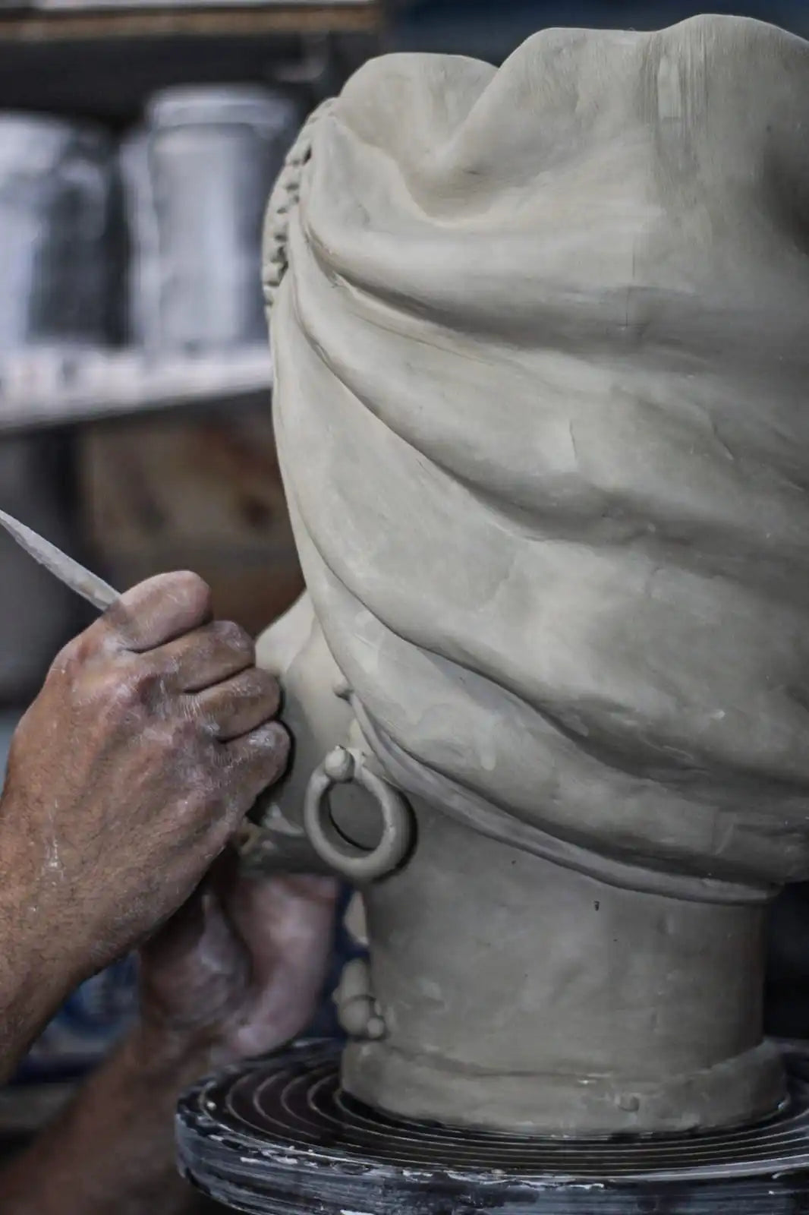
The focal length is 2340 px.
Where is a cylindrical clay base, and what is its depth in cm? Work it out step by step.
Location: (558, 998)
Opposite edges: (372, 961), (776, 1052)
Span in the image = sqrt((776 - 372)^2 + (1052 - 961)^2) = 414 px
Actual span: about 17.6 cm
Distance = focal length * actual span / span in the image = 2340 * 17.6 / 414 = 99.5 cm
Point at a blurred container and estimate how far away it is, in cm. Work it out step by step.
Location: (202, 216)
Opposite edges: (182, 349), (221, 89)
Span in the image = sqrt((221 - 182)^2 + (349 - 89)^2) = 263 px
Actual span: about 15.5 cm
Distance = focal length * actual span / span in the image = 2340 * 15.5 / 263 = 137.9 cm
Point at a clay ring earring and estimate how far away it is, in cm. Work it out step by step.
Location: (329, 834)
Opposite edges: (327, 755), (382, 876)
Span in the image = sqrt((382 - 327)^2 + (876 - 755)^2) = 133 px
Actual span: about 5.7 cm
Distance = focal length * actual span / span in the image = 2340 * 5.7 / 133 = 100.3 cm
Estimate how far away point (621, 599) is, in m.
0.933
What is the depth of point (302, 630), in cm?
105.0
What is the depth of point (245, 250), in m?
1.377
